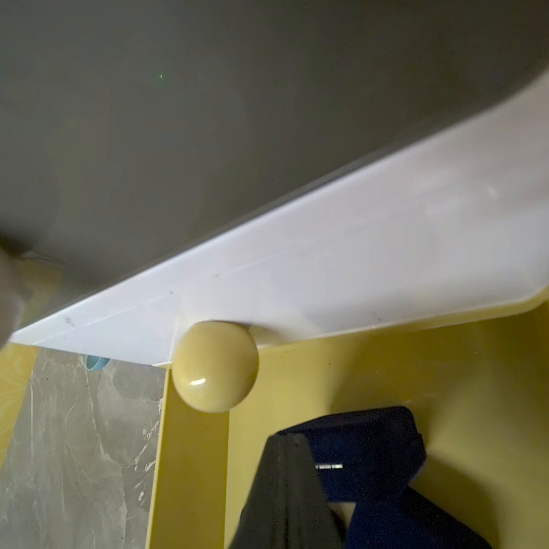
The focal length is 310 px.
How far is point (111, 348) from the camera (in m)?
0.138
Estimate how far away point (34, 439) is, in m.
0.424
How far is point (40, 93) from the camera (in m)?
0.036
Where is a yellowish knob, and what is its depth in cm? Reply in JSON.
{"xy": [214, 368], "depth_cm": 9.6}
